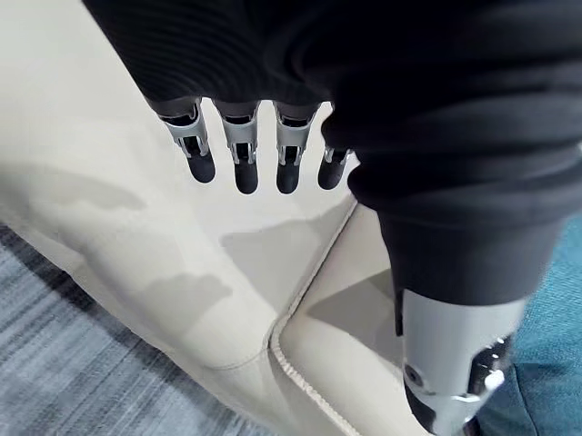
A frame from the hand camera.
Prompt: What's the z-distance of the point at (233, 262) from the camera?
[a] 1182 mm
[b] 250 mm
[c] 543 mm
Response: b

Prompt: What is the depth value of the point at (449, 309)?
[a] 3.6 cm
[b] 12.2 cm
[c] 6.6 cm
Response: c

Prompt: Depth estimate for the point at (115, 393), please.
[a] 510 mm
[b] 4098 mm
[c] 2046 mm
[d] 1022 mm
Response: a

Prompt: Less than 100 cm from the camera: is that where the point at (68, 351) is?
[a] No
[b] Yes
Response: b

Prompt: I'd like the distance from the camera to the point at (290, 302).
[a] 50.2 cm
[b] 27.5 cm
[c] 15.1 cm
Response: b

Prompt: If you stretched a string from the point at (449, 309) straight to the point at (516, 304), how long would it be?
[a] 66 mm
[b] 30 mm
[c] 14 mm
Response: c

